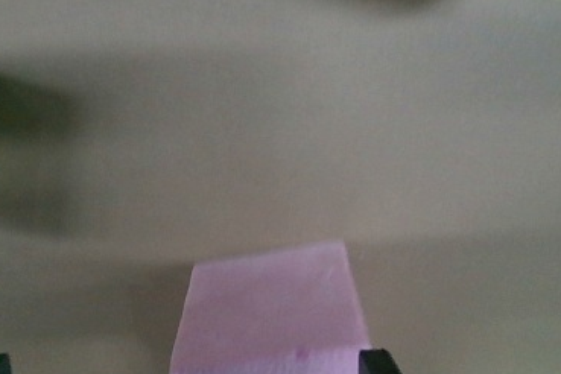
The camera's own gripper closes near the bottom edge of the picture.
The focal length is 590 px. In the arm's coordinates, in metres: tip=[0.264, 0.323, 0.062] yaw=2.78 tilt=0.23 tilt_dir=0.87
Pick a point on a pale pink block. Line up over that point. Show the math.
Pale pink block: at (274, 365)
Where the gripper would land: (208, 243)
Offset right in the picture ~ 0.024 m
Offset up in the picture ~ -0.005 m
Picture right, in the arm's axes = (cos(yaw), sin(yaw)) = (cos(2.78), sin(2.78)) = (-0.935, 0.354)
Picture up, in the arm's axes = (-sin(yaw), cos(yaw)) = (-0.354, -0.935)
Move = offset right * picture right + offset up * picture up = 0.024 * (-0.935, 0.354) + (-0.005) * (-0.354, -0.935) = (-0.021, 0.013) m
Goal = tip + move = (0.264, 0.323) + (-0.021, 0.013) = (0.243, 0.336) m
Distance to move = sqrt((-0.021)**2 + 0.013**2) = 0.025 m
Lined up before moving (within 0.02 m)? 0.025 >= 0.02, so no
